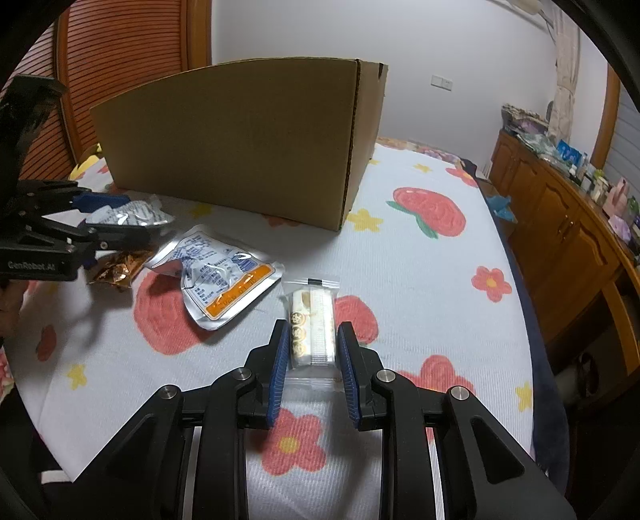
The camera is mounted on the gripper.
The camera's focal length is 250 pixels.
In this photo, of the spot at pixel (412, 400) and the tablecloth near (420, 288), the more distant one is the tablecloth near (420, 288).
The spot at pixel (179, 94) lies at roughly 5.0 inches from the camera.
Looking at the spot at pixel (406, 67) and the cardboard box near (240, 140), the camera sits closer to the cardboard box near (240, 140).
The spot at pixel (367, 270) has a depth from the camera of 6.3 inches.
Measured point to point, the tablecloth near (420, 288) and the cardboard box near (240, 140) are 6.1 inches apart.
